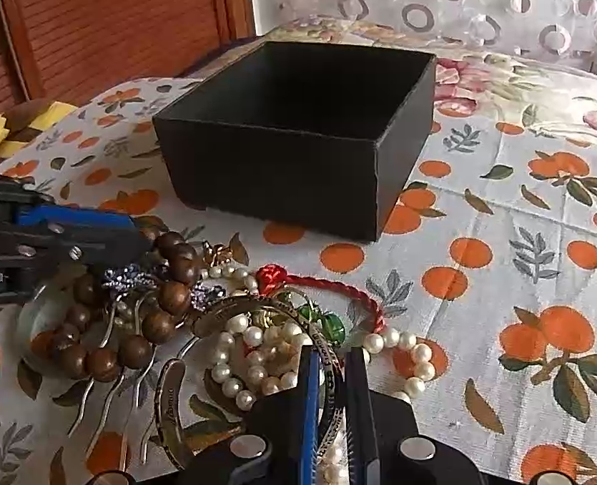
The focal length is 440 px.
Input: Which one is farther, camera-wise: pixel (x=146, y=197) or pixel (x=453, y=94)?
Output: Pixel (x=453, y=94) is deeper.
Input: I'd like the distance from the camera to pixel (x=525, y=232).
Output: It's about 20.7 cm away.
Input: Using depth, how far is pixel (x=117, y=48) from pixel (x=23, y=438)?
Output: 105.1 cm or so.
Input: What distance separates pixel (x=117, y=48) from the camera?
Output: Somewhere near 96.6 cm.
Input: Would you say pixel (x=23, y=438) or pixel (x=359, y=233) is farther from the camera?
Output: Looks like pixel (x=359, y=233).
